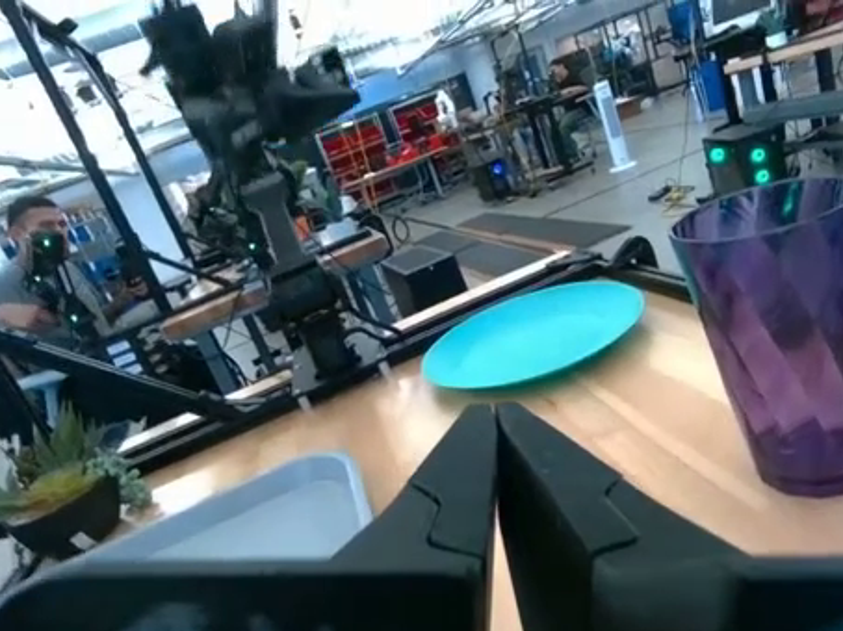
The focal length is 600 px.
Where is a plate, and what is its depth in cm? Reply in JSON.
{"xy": [543, 331], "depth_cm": 70.0}
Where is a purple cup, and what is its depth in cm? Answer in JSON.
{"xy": [769, 244], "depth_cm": 26.9}
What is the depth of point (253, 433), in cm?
74.5
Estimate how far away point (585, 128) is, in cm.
616.5
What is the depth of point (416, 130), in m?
5.799
